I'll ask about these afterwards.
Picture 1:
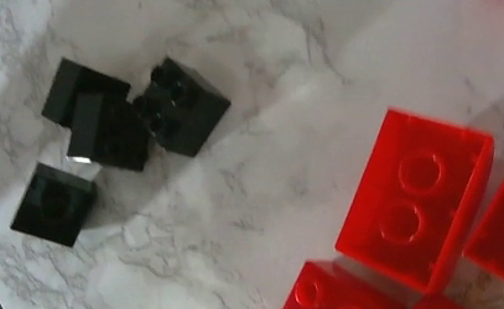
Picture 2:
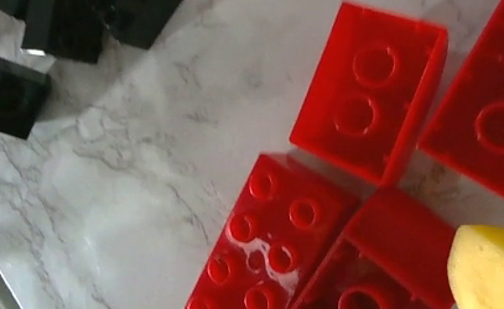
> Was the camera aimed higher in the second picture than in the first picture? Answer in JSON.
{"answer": "no"}
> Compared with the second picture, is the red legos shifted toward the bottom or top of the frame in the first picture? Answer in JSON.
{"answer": "bottom"}
